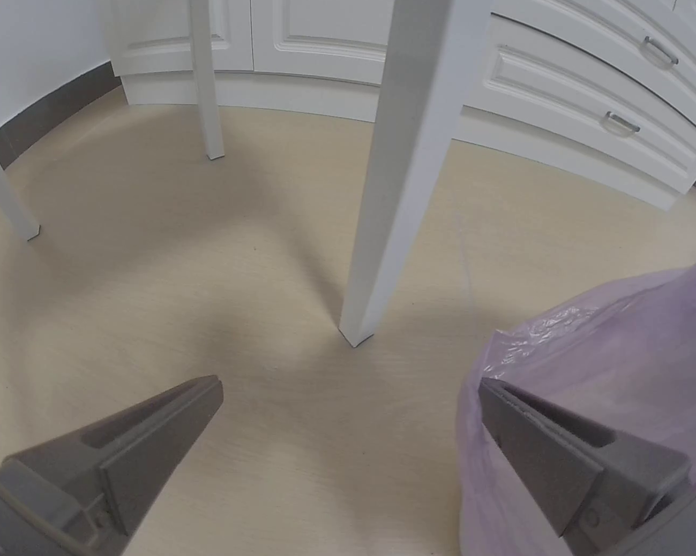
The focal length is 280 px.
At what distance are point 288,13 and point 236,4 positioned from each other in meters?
0.10

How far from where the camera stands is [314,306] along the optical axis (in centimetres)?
27.5

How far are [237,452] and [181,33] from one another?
0.70 metres

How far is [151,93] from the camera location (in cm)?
49.9

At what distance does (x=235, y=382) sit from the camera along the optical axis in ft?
0.73

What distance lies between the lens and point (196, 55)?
0.26 metres

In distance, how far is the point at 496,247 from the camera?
0.35 meters

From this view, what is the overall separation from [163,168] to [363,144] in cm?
35.3

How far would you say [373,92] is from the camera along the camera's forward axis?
47.6 centimetres

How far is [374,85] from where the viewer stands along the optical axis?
0.46 m

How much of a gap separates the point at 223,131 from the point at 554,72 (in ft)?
2.14

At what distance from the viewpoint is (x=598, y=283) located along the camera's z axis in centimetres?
33.7

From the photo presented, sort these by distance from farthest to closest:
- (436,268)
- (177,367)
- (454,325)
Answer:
(436,268) → (454,325) → (177,367)

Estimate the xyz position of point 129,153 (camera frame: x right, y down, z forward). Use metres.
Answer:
(-0.407, -0.220, 0.395)

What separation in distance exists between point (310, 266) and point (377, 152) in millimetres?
204

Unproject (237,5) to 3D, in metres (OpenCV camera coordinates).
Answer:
(-0.203, -0.491, 0.337)

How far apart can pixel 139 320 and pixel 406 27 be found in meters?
0.31

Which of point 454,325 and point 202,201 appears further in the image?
point 202,201

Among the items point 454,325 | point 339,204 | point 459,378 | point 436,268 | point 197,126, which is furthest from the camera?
point 197,126

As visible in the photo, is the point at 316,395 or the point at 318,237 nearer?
the point at 316,395

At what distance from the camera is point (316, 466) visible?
0.19m

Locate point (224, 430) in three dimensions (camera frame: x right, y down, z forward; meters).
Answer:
(-0.098, 0.125, 0.200)

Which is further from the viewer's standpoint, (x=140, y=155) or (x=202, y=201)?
(x=140, y=155)
